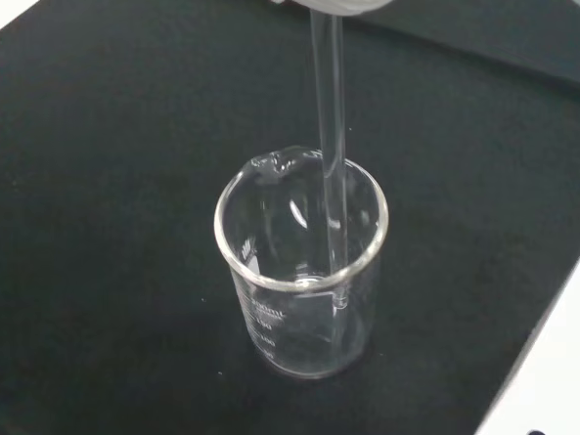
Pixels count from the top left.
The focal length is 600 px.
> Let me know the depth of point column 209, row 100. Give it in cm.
Depth: 41.4 cm.
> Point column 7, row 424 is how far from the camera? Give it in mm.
Point column 7, row 424 sits about 289 mm away.
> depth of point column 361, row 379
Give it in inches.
Roughly 11.4 in.
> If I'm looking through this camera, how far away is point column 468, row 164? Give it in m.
About 0.363 m.
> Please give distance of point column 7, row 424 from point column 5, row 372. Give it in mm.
Approximately 28 mm.
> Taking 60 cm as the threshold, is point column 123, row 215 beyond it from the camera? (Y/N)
N
